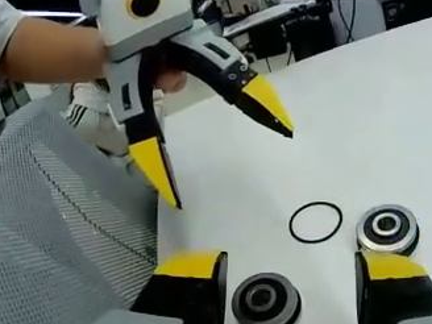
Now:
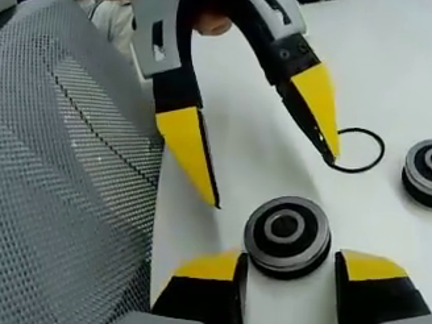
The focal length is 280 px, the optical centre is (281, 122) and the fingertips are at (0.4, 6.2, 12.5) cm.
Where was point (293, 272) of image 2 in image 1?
out of view
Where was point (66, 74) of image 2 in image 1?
[62, 178]
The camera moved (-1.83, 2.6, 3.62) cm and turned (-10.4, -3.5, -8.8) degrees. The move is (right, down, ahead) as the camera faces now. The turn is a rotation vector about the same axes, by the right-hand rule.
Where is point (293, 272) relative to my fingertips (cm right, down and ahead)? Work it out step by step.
Same point in image 1: out of view, so can't triangulate
Depth ~ 11.8 cm
Right of the camera ~ 0.5 cm
Down from the camera ~ 7.0 cm
Offset = (right, down, depth) - fingertips = (0.5, 7.0, 11.8) - (0.4, 6.2, 12.5) = (0.1, 0.8, -0.7) cm
If I closed now, would that point be between the fingertips? yes
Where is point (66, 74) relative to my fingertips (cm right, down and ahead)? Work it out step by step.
Same point in image 1: (62, 178)
Lens distortion: too large to triangulate
Depth ~ 18.4 cm
Right of the camera ~ -18.3 cm
Down from the camera ~ -4.1 cm
Offset = (right, down, depth) - fingertips = (-18.3, -4.1, 18.4) - (0.4, 6.2, 12.5) = (-18.7, -10.3, 5.9) cm
If I closed now, would that point be between the fingertips? no
